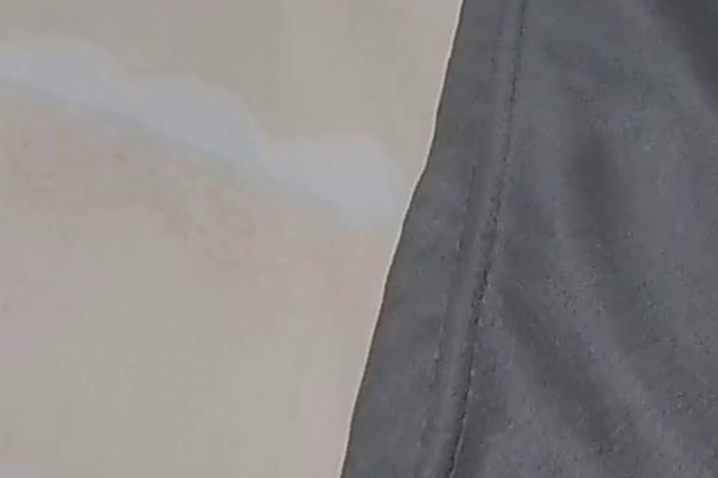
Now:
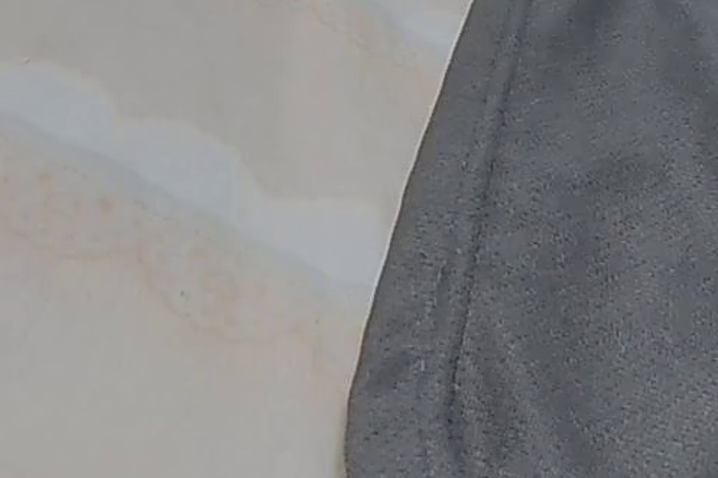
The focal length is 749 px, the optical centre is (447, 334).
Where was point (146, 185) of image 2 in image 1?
[159, 137]
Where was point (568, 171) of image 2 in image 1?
[565, 95]
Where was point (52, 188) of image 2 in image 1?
[71, 147]
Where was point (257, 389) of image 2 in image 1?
[280, 313]
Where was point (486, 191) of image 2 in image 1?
[486, 118]
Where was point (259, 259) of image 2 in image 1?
[272, 194]
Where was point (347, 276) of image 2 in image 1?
[357, 204]
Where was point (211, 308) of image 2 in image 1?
[230, 242]
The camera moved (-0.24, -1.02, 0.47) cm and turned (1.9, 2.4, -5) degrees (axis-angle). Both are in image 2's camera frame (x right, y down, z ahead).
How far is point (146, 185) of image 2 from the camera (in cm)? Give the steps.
Same point in image 1: (159, 137)
Lens distortion: too large to triangulate
Depth by eye ≈ 11.8 cm
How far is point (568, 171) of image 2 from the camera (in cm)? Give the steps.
Same point in image 1: (565, 95)
Lens distortion: too large to triangulate
Depth by eye ≈ 15.9 cm
